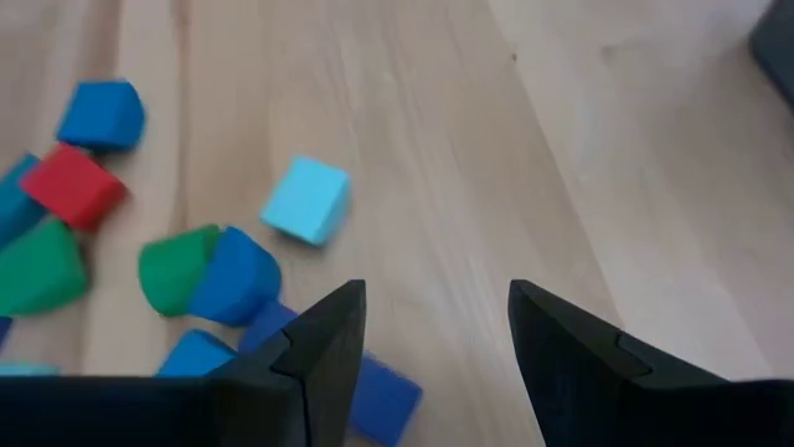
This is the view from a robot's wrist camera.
Would shoving the red cube located at <72, 184> rightward bring it closer to the middle of the picture?
A. no
B. yes
-> B
Is it wrong to say that the light blue cube located at <305, 198> sits left of the red cube located at <72, 184> from the camera's point of view?
A. yes
B. no
-> A
